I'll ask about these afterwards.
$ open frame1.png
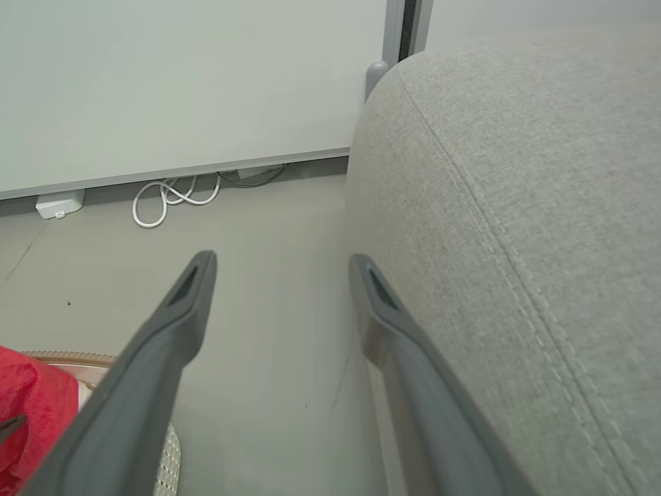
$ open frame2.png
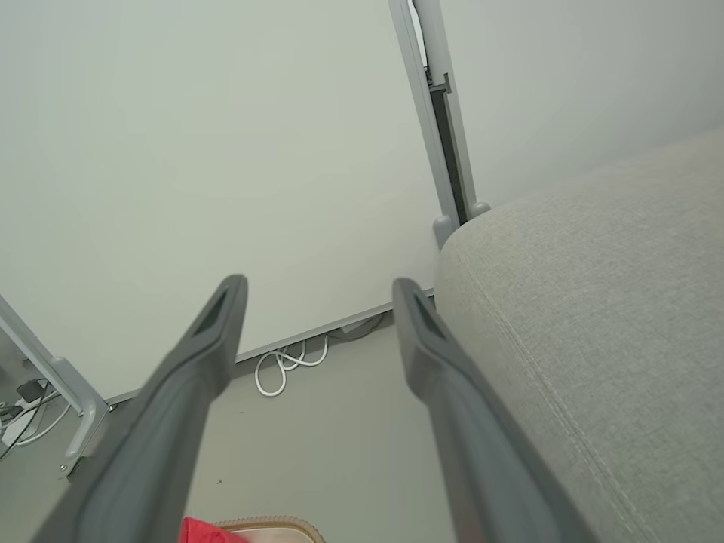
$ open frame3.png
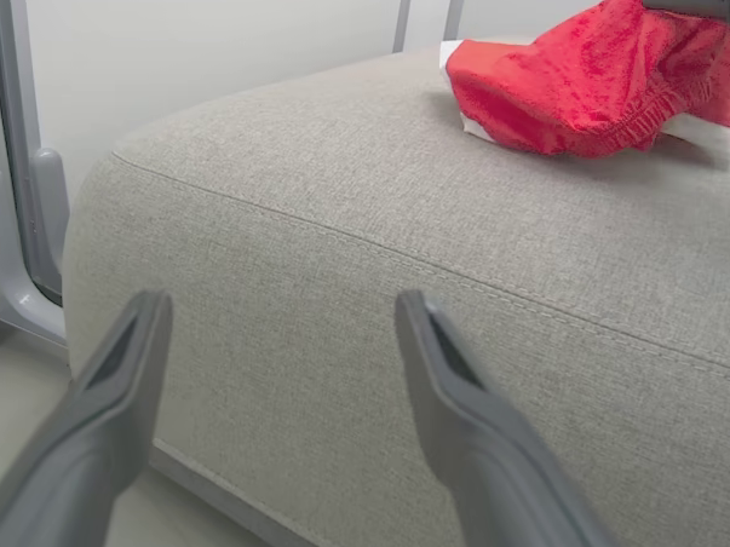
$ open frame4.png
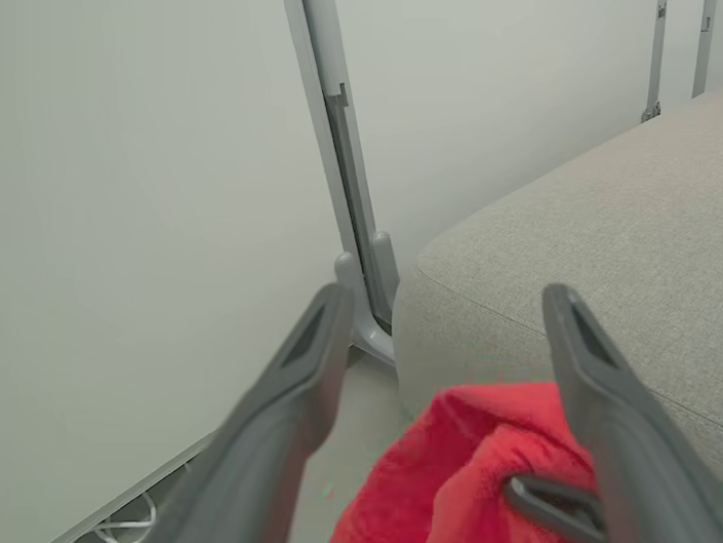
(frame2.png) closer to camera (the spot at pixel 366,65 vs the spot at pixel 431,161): spot at pixel 366,65
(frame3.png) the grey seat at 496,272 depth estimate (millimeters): 308
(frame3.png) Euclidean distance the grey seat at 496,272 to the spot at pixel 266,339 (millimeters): 139
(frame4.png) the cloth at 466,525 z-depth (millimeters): 128
